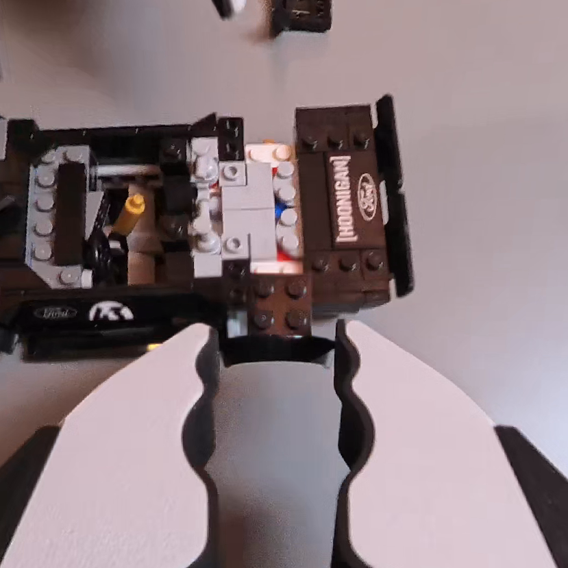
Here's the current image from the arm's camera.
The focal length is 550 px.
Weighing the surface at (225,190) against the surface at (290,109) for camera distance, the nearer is the surface at (225,190).
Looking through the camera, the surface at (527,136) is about 21 cm away.
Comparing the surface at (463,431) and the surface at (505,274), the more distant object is the surface at (505,274).
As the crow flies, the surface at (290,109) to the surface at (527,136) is 9 cm.
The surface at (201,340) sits 12 cm from the camera.
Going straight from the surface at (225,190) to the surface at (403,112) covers 8 cm.
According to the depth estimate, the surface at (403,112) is 22 cm from the camera.
